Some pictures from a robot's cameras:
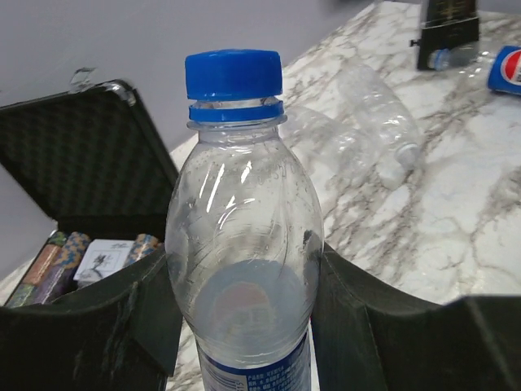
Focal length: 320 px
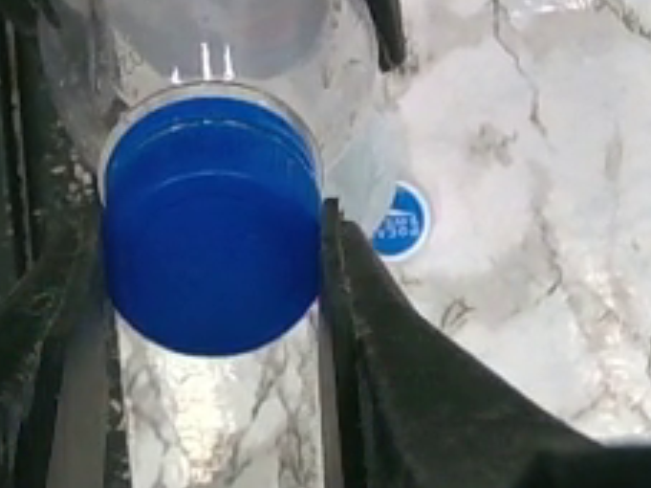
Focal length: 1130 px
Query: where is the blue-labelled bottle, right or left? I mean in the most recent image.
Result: Left.
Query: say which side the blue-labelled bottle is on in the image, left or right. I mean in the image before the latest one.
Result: Right.
